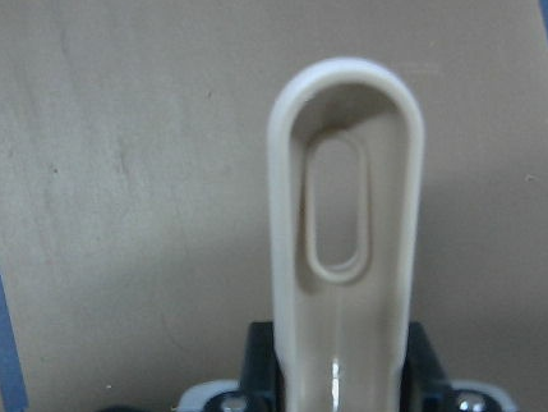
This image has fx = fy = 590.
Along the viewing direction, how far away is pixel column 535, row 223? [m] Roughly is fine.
About 0.23 m.
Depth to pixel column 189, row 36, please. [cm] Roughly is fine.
About 24 cm.
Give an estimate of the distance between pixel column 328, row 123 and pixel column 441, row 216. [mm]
About 99 mm.
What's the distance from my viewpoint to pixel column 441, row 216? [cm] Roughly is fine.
About 23 cm.
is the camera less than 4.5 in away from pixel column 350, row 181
No.
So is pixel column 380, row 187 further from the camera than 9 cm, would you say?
Yes.
